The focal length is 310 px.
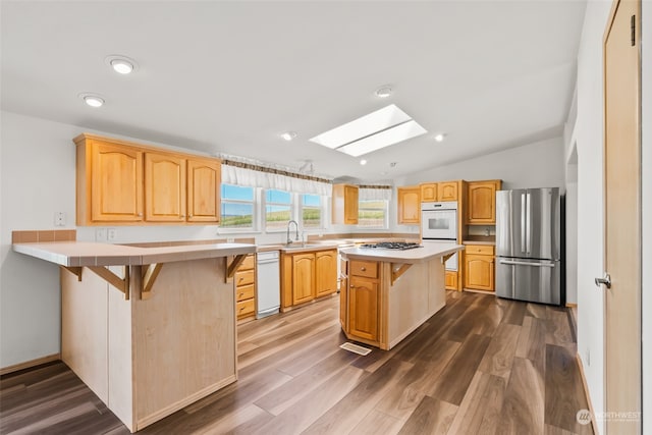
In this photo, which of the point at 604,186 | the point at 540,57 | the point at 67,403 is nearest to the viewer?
the point at 604,186

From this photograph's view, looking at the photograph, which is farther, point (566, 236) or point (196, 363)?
point (566, 236)

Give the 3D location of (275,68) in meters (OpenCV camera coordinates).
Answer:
(-0.36, -1.05, 2.16)

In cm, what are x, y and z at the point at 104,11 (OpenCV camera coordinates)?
(-110, -103, 152)

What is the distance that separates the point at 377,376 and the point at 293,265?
6.63 feet

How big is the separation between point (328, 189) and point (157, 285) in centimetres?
403

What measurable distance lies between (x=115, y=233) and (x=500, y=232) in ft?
16.7

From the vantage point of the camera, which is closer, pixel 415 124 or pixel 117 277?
pixel 117 277

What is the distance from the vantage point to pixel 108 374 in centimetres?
197

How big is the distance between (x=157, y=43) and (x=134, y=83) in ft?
1.77

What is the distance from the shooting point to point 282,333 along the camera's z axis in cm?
324

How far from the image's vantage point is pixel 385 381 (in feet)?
7.49

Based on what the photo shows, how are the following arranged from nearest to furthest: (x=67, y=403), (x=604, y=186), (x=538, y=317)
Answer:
(x=604, y=186)
(x=67, y=403)
(x=538, y=317)

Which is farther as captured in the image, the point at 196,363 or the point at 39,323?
the point at 39,323

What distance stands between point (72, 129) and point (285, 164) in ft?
8.43

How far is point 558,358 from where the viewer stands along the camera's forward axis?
264cm

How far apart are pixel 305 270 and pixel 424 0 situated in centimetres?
332

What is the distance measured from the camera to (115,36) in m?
1.68

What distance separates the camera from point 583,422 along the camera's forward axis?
1.81m

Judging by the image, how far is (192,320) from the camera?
2.03 m

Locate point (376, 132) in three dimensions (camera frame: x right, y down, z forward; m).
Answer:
(0.69, -1.15, 4.16)

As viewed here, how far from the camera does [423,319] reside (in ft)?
11.8

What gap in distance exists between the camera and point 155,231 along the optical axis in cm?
328
